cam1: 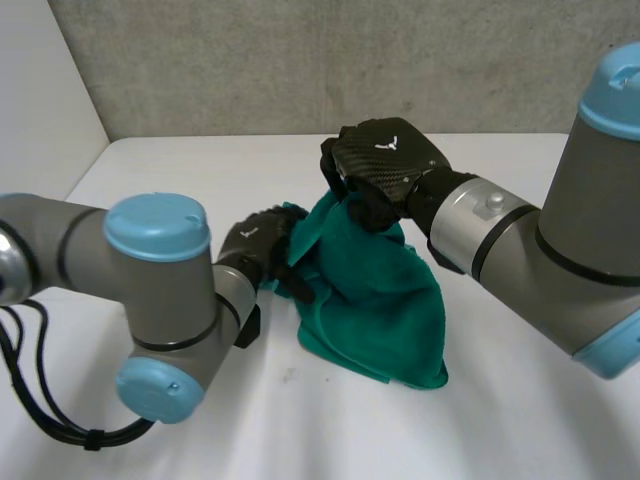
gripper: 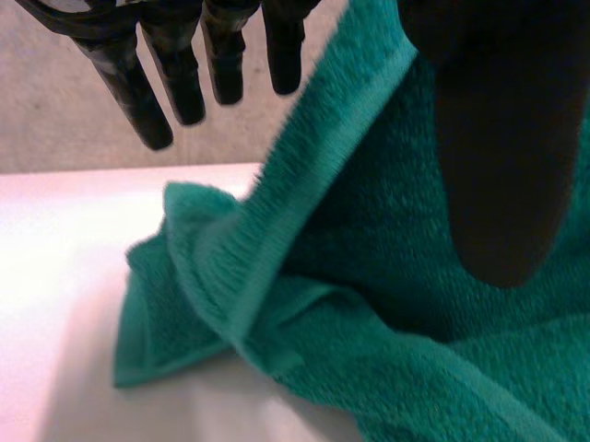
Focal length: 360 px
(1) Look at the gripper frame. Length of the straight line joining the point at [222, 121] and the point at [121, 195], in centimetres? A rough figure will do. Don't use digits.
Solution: Twenty-four centimetres
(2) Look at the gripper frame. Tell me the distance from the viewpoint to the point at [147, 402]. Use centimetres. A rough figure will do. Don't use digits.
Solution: Twenty-four centimetres
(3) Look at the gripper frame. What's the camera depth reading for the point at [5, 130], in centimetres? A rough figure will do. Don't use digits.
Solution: Fifty-three centimetres
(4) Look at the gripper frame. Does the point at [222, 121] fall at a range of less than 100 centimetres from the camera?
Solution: Yes
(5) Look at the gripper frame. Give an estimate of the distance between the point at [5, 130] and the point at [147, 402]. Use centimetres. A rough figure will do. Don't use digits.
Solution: Fifty-one centimetres
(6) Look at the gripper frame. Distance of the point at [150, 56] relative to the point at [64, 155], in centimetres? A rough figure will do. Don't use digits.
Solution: Twenty-one centimetres
